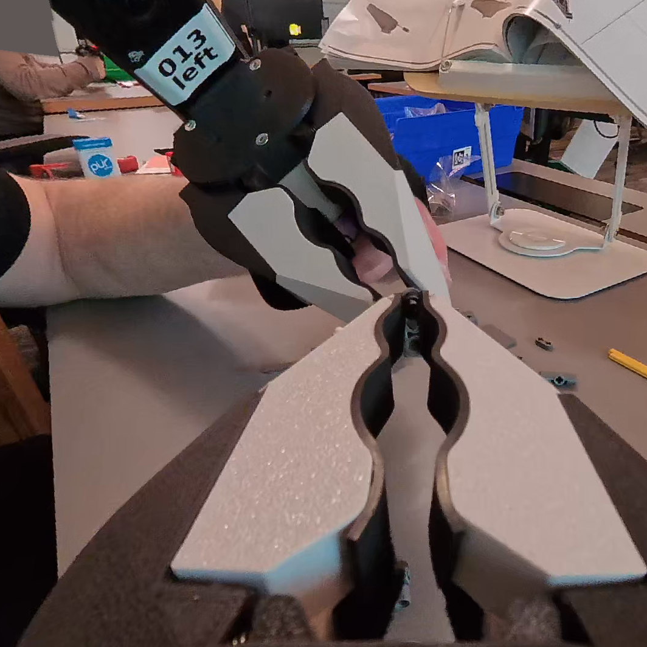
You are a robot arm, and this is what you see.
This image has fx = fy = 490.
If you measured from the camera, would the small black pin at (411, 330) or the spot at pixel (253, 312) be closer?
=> I'd say the small black pin at (411, 330).
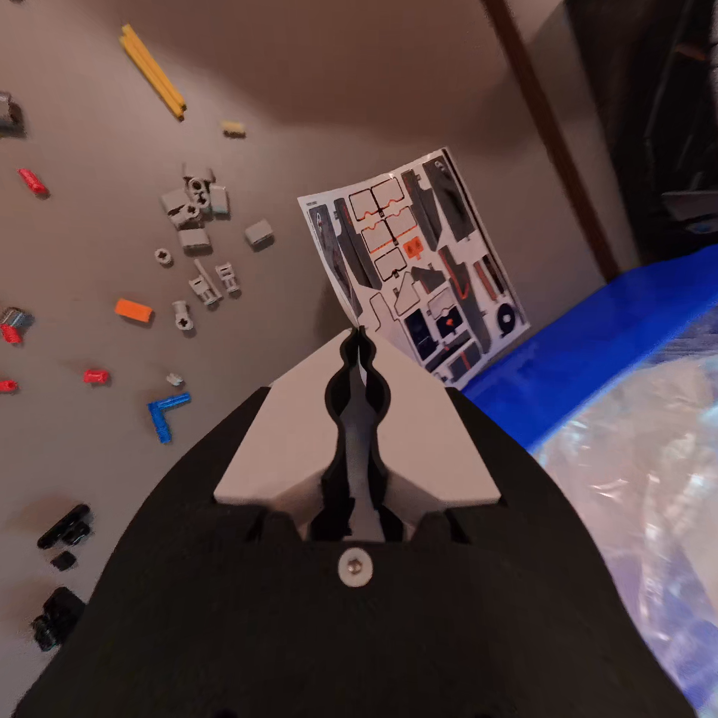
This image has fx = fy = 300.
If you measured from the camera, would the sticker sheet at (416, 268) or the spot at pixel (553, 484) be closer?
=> I'd say the spot at pixel (553, 484).
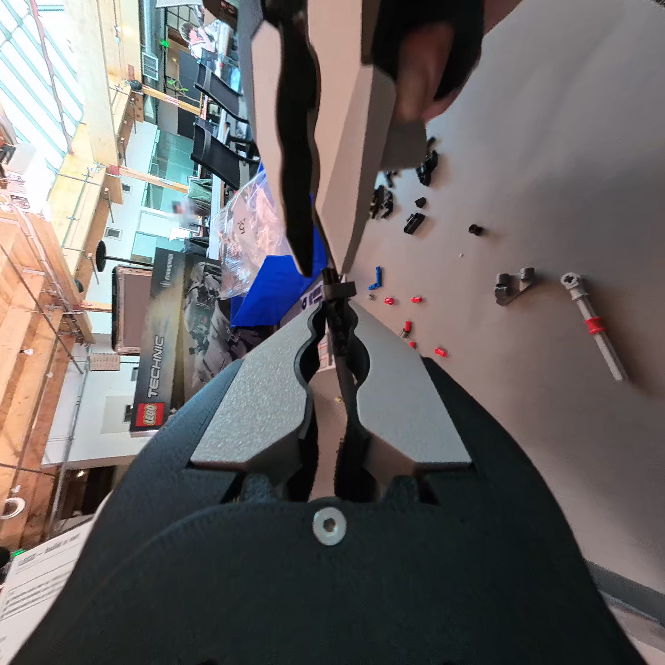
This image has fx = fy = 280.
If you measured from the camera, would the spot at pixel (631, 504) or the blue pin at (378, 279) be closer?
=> I'd say the spot at pixel (631, 504).
